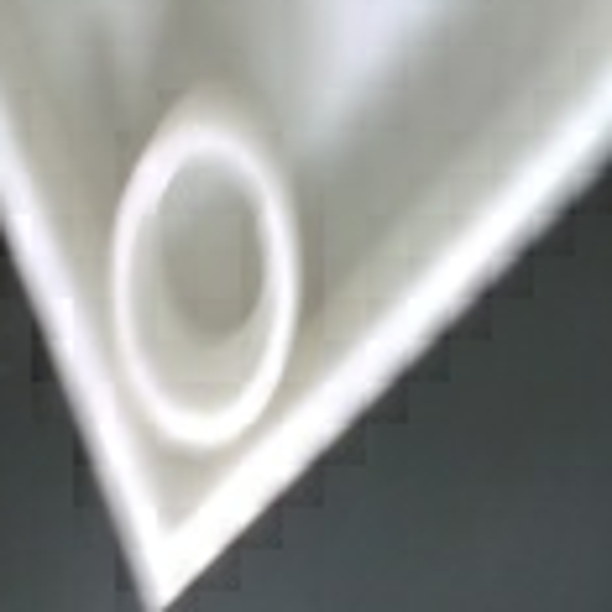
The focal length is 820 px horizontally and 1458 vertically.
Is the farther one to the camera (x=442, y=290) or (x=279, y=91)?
(x=279, y=91)

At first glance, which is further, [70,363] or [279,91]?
[279,91]

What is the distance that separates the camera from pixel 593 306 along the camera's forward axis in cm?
17.4

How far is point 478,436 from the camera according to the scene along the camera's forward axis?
0.582 ft

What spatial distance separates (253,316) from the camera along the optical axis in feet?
0.526

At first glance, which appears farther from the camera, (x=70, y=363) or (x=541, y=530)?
(x=541, y=530)

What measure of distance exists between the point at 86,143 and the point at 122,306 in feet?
0.096

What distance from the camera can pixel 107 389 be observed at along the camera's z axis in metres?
0.141

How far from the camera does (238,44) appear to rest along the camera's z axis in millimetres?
161

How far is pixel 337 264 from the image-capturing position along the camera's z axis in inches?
6.54

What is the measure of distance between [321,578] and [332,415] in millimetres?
45

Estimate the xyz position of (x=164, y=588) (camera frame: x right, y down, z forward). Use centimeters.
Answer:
(-2.5, 2.9, 14.6)

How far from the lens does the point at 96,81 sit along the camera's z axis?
160 mm

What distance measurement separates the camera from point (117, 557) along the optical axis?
0.178 metres

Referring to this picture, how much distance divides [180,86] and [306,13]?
2.6cm

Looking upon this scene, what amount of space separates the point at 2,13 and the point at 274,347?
6.0 centimetres

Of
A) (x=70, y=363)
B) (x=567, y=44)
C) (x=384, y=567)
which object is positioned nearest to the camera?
(x=70, y=363)

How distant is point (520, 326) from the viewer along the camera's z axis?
0.571ft

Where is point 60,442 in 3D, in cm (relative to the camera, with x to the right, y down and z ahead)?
(-5.2, 1.6, 17.3)

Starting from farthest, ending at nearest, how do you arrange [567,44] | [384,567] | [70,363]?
1. [384,567]
2. [567,44]
3. [70,363]

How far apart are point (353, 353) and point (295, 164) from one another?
0.032 meters

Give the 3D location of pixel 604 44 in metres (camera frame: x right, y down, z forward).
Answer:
(0.053, -0.026, 0.149)
